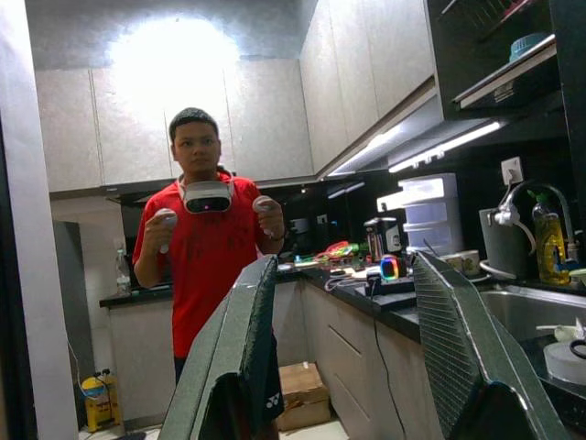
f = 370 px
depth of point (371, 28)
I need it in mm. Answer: Around 1305 millimeters
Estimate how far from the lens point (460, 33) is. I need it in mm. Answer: Around 953 millimeters
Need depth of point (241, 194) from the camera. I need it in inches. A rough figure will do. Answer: Around 49 inches
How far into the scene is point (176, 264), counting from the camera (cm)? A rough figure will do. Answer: Around 115 centimeters
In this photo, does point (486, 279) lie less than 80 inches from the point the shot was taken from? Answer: Yes
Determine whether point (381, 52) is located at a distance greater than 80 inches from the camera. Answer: No
